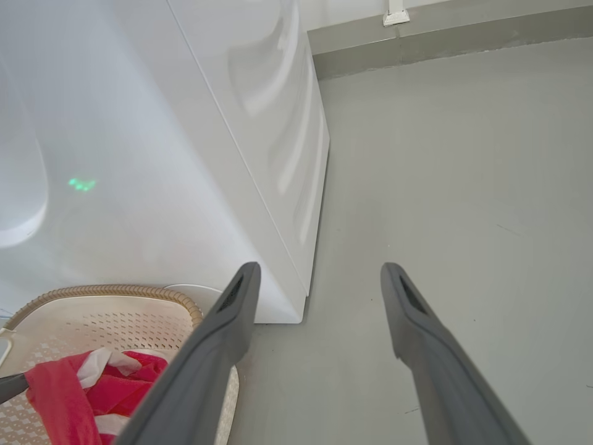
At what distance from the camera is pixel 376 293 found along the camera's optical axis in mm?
424

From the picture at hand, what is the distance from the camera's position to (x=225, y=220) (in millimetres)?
250

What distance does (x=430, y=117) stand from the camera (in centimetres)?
67.8

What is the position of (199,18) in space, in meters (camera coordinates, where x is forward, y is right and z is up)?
(0.216, -0.065, 0.137)

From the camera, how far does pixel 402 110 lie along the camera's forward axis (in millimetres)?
731

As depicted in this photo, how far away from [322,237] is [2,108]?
1.335 ft

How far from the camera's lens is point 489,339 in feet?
1.112

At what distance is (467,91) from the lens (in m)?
0.713

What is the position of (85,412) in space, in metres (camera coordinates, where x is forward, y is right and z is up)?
(0.287, -0.210, -0.188)

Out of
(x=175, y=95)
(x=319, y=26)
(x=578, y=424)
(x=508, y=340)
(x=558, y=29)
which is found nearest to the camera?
(x=175, y=95)

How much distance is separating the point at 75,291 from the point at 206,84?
12.54 inches

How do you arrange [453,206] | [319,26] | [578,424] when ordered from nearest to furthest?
1. [578,424]
2. [453,206]
3. [319,26]

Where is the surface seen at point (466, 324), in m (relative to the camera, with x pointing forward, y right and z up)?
(0.359, 0.213, -0.127)

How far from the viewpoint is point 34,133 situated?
0.208 meters

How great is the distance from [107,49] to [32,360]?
0.426m

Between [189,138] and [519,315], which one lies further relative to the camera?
[519,315]

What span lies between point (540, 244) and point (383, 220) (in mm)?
225

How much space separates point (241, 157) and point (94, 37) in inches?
4.85

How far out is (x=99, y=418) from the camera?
11.74 inches

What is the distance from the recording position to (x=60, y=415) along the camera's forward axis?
0.927ft

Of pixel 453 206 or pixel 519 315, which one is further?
pixel 453 206

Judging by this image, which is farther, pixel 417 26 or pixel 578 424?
pixel 417 26

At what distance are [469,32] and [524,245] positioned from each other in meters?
0.680
